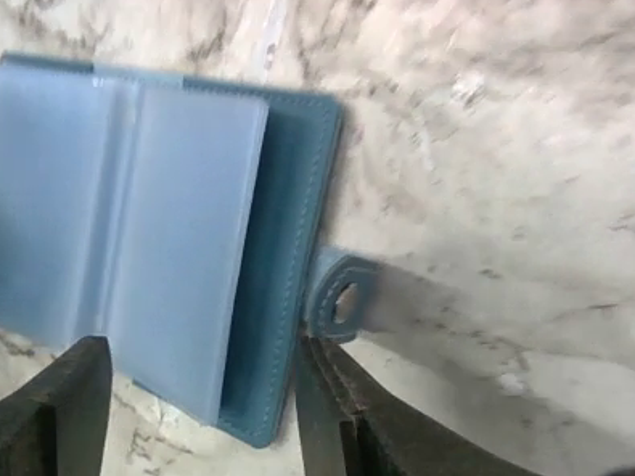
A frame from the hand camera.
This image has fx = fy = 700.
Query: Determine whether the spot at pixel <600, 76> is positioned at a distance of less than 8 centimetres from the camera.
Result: no
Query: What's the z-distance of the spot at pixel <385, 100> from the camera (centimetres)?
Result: around 18.9 centimetres
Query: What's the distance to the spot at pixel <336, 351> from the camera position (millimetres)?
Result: around 134 millimetres
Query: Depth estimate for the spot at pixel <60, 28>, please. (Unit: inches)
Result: around 10.0 inches
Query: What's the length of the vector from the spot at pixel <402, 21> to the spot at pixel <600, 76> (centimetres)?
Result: around 5.1 centimetres
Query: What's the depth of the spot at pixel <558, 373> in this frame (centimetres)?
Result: around 16.8 centimetres
